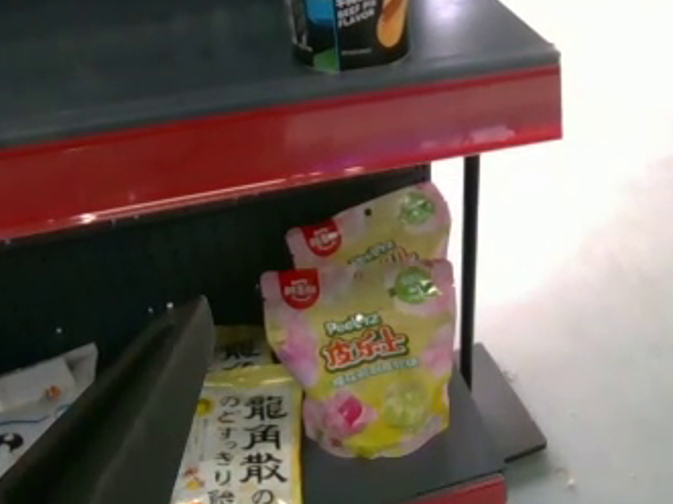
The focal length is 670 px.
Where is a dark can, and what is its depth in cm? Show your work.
Location: (346, 9)
Edge pixels: (291, 24), (407, 24)
Apparent size = 407 − 291 = 116 px
True size ≈ 6.1 cm
Distance = focal length × true size ÷ apparent size = 670 × 6.1 ÷ 116 = 35.2 cm
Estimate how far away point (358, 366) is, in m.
0.63
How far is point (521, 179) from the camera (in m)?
2.00
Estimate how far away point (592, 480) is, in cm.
131.6
